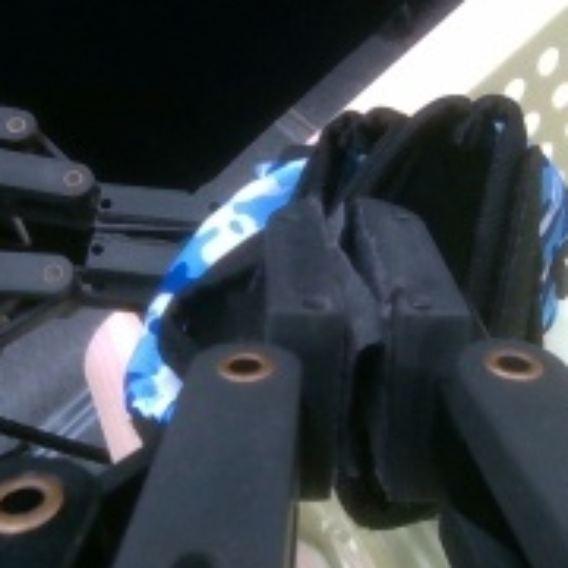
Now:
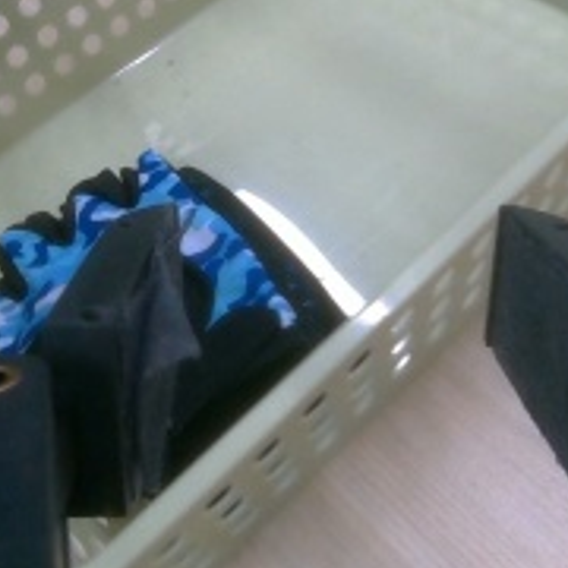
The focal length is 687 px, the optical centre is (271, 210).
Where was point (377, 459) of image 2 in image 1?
out of view
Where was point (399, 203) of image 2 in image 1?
out of view
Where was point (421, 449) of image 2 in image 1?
out of view
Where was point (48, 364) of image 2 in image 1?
on the gripper
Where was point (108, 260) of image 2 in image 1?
on the gripper
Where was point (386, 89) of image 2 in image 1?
out of view
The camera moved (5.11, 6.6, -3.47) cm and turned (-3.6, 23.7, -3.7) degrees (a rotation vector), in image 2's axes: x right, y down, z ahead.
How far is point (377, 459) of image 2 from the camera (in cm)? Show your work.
In image 1: out of view, so can't triangulate
Estimated depth ≈ 20.2 cm
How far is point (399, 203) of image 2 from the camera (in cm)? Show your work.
In image 1: out of view, so can't triangulate
Estimated depth ≈ 24.7 cm
